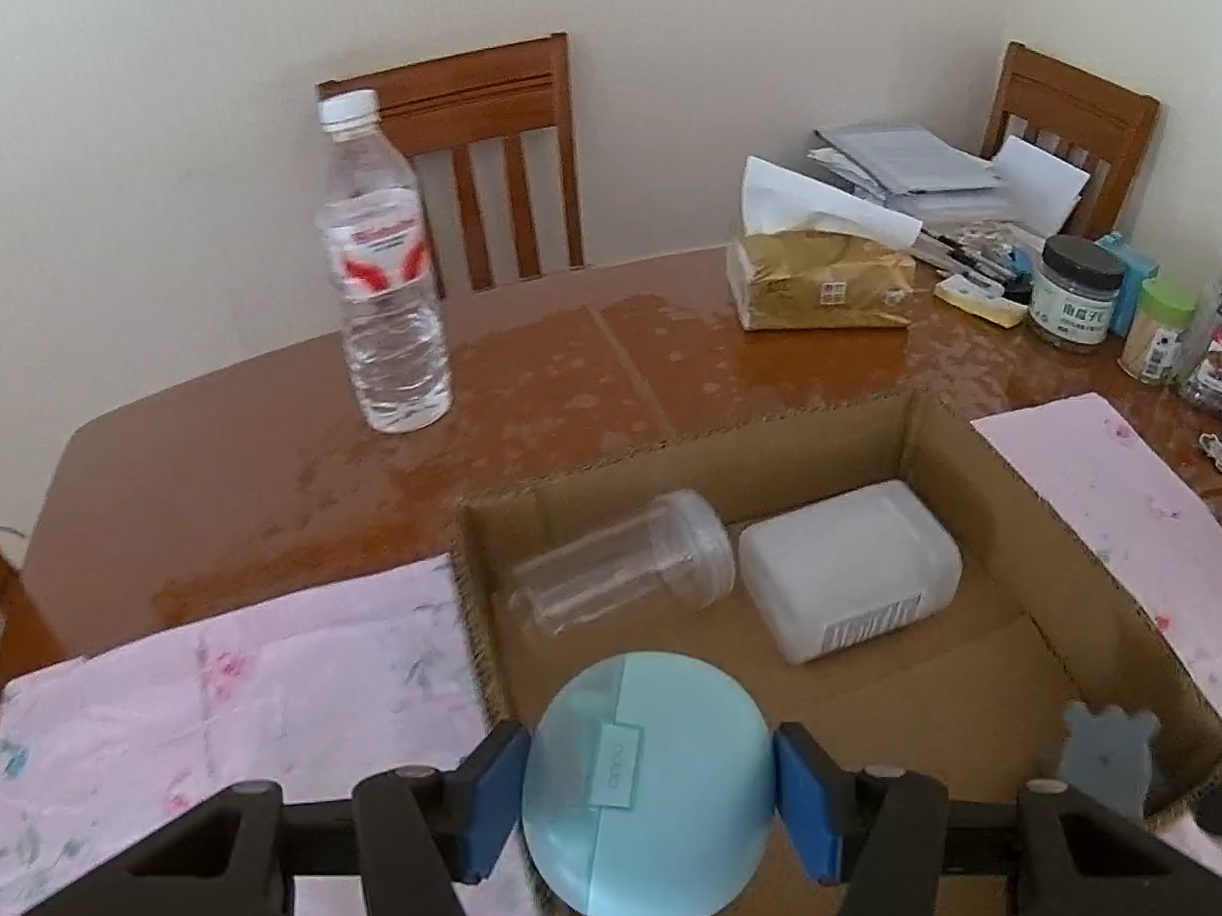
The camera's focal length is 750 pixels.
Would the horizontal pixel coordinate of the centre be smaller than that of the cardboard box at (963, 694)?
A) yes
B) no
A) yes
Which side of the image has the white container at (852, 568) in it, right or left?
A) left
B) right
B) right
